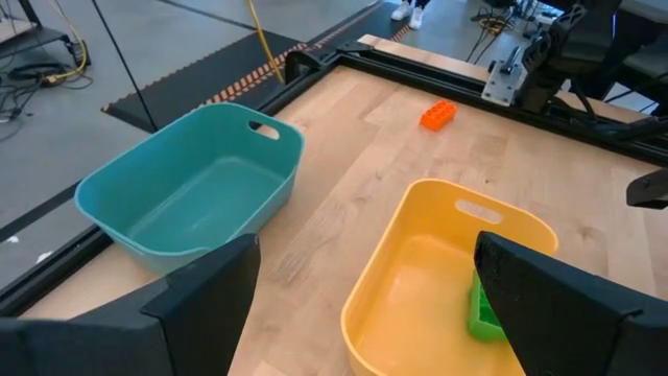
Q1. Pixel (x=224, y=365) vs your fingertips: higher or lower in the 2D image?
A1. lower

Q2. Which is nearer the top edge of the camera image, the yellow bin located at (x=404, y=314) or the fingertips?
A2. the fingertips

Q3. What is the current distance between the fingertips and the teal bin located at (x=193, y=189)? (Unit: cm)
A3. 35.5

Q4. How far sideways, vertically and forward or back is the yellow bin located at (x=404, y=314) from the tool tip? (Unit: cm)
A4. right 5.4 / down 16.6 / forward 16.7

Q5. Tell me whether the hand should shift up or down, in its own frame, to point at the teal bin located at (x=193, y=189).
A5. down

